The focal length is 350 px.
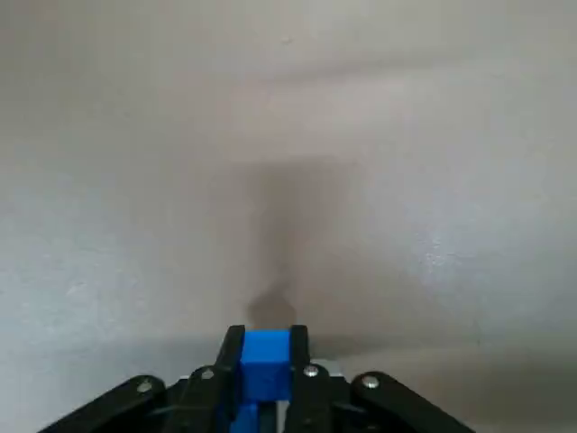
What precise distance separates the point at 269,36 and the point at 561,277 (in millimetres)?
163

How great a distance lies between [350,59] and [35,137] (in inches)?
5.05

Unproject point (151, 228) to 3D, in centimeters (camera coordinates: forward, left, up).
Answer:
(15.0, 6.0, -0.5)

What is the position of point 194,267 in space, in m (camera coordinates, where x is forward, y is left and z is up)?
(0.156, 0.043, -0.022)

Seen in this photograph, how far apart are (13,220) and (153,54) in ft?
0.310

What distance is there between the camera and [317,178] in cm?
14.4

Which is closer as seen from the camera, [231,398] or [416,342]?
[231,398]

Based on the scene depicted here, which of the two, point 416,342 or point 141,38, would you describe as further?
point 416,342

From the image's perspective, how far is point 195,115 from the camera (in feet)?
0.448

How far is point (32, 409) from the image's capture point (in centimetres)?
17.9

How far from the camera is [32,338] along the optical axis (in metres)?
0.167

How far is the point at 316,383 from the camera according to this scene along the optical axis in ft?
0.335

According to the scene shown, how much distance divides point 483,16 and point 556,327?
0.466ft

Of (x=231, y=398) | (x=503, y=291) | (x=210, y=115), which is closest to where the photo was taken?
(x=231, y=398)

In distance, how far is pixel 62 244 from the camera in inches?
6.02

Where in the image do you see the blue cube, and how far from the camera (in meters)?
(268, 363), 0.124 meters

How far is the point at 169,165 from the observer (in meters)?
0.142

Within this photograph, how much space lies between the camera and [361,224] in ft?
0.490
